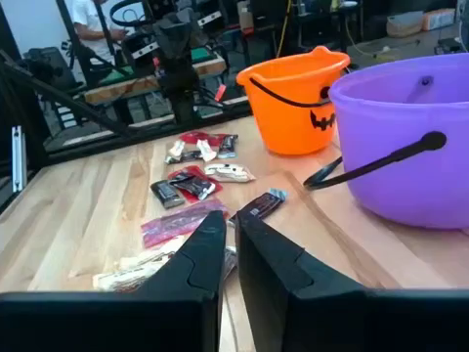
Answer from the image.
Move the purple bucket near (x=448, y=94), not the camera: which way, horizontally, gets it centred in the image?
left
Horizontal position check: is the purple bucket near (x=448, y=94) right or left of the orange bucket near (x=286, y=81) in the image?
right
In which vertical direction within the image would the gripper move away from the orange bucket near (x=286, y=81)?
down
